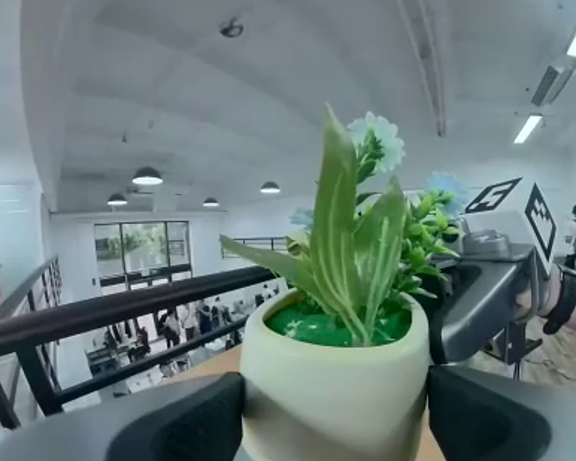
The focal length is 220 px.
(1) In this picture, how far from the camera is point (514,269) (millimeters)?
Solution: Roughly 98 mm.
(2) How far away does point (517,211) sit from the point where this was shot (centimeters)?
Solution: Roughly 11.1 cm.
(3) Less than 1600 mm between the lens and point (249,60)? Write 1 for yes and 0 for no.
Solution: 0
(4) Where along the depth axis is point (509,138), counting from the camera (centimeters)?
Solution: Roughly 345.5 cm.
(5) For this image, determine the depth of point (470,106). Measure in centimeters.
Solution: Roughly 311.8 cm.
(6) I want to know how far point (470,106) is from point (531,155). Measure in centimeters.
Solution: Roughly 212.7 cm.
